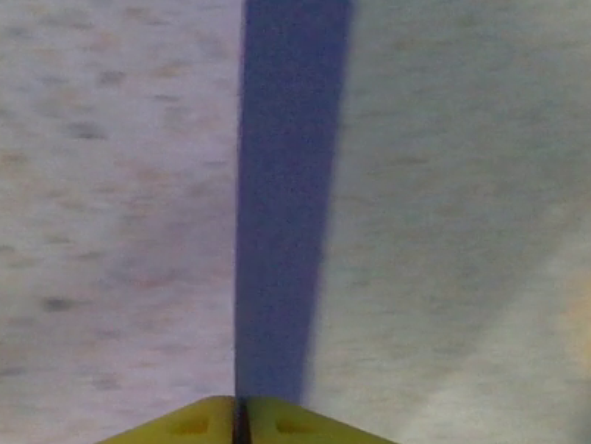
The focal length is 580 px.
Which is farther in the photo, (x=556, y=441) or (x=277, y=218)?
(x=556, y=441)

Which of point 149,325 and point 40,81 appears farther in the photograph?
point 149,325

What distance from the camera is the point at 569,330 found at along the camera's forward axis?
320 mm

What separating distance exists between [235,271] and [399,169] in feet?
0.22

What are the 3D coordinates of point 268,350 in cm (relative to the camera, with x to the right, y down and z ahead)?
(-0.8, 3.7, 16.5)

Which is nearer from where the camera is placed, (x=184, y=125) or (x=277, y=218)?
(x=184, y=125)

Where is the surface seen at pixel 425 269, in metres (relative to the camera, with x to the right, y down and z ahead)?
(0.046, 0.017, 0.212)

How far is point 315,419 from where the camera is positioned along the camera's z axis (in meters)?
0.08

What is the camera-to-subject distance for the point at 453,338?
0.24 metres

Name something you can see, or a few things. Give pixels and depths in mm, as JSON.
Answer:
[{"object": "paper sheet", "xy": [297, 147], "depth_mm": 156}]

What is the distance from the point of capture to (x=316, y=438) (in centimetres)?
7.5

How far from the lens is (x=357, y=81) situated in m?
0.17

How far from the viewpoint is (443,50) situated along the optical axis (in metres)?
0.19

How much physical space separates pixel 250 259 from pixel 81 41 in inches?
2.76

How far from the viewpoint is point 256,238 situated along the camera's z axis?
0.15m

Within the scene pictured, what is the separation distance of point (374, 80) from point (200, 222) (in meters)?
0.07

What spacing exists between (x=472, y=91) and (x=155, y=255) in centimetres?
13.2

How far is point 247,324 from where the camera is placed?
158 millimetres
